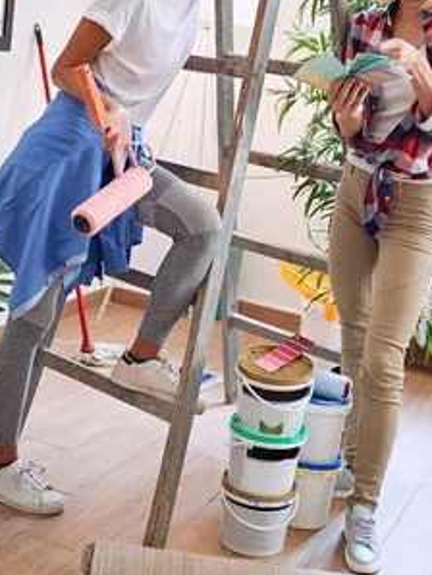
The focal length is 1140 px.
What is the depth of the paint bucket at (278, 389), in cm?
260.0
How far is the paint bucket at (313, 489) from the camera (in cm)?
283.6
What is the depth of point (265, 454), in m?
2.613
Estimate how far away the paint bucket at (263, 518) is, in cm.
263.7
